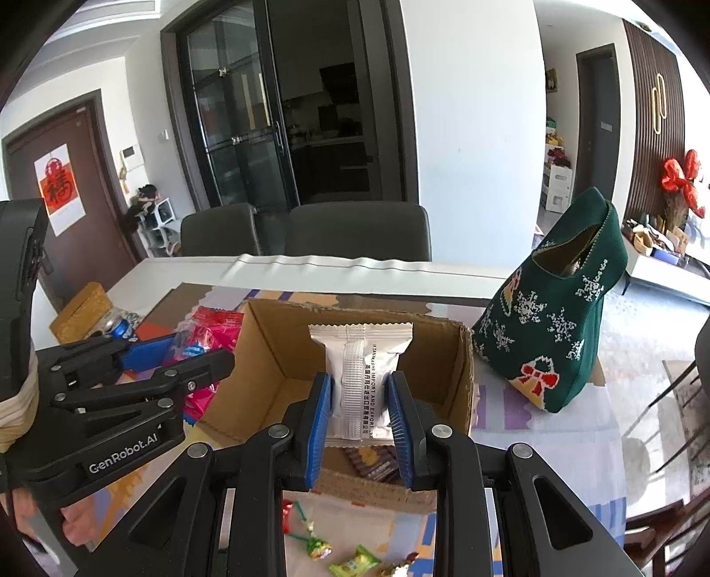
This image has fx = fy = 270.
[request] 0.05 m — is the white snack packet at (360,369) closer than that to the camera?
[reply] No
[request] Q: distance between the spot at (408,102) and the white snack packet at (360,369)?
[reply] 1236 mm
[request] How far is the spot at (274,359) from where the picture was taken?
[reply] 350 mm
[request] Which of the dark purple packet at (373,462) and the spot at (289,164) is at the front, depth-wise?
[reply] The dark purple packet at (373,462)
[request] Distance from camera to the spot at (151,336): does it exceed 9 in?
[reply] Yes
